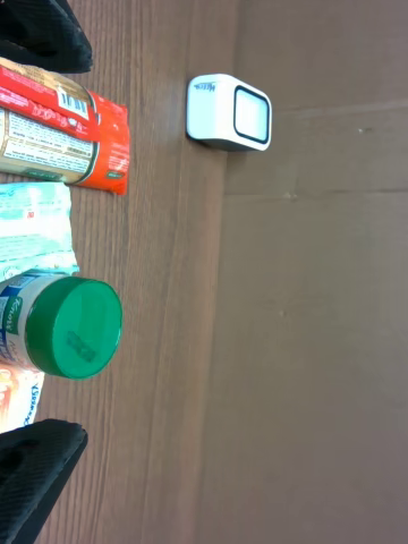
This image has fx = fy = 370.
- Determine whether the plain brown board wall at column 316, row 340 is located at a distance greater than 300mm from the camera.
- Yes
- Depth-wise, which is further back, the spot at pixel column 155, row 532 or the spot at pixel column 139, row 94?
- The spot at pixel column 155, row 532
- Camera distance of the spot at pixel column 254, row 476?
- Approximately 579mm
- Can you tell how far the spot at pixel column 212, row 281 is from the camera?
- Approximately 611mm
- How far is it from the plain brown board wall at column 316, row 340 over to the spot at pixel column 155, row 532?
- Approximately 331mm
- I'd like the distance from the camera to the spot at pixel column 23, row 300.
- Approximately 235mm
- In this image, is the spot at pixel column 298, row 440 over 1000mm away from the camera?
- No
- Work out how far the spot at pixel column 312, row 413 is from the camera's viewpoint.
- Approximately 552mm
